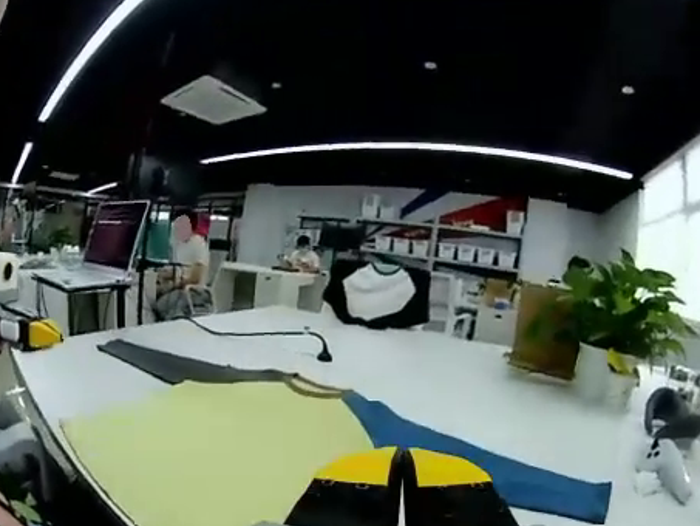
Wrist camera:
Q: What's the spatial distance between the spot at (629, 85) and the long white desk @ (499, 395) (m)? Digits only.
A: 2.537
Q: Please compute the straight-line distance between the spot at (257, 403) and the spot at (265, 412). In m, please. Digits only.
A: 0.035
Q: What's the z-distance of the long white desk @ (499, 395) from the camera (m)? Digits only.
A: 0.599
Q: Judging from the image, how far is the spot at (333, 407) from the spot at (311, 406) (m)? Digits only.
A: 0.035
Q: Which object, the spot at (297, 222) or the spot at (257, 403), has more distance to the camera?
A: spot at (297, 222)
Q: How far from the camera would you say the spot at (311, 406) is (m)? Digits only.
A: 0.484
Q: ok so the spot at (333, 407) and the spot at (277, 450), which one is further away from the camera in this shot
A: spot at (333, 407)
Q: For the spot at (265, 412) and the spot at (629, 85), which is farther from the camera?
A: spot at (629, 85)
